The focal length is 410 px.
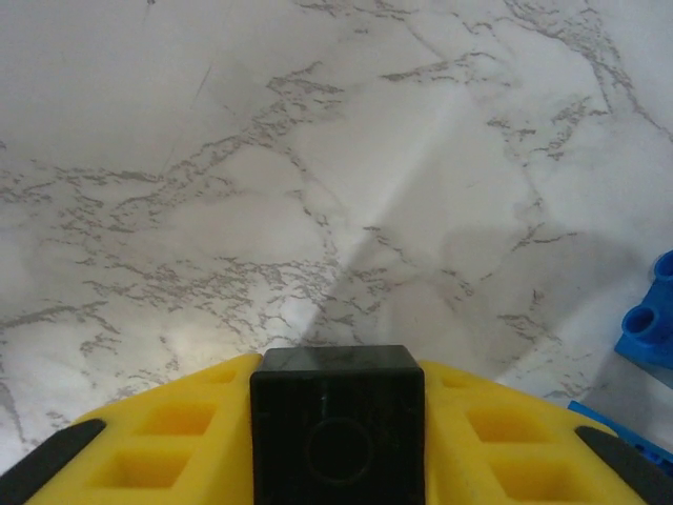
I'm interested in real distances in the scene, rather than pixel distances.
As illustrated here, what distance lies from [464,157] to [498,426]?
0.202 feet

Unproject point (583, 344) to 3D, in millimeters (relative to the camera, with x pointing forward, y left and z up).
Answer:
(105, -64, -24)

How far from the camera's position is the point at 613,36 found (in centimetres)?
10.4

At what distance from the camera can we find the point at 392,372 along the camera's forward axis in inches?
2.99

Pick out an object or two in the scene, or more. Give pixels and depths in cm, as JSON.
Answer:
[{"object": "black lego", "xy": [337, 426], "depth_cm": 7.6}, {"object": "blue lego", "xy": [651, 327], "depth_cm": 9.3}]

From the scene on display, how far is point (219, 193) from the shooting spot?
9.6 cm

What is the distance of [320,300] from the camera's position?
3.88 inches

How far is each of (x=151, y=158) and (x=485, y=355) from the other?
3.67 inches

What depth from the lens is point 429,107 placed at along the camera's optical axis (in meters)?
0.100

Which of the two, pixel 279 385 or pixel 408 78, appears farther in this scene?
pixel 408 78

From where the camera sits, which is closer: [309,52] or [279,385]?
[279,385]

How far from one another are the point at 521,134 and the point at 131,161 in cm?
9.4

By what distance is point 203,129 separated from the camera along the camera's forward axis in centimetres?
9.6

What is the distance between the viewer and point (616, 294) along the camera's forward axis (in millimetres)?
105

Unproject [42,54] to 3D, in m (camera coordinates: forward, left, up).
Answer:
(0.092, 0.066, 0.044)

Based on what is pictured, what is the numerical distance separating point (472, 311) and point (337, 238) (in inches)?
1.51

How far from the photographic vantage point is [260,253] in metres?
0.097
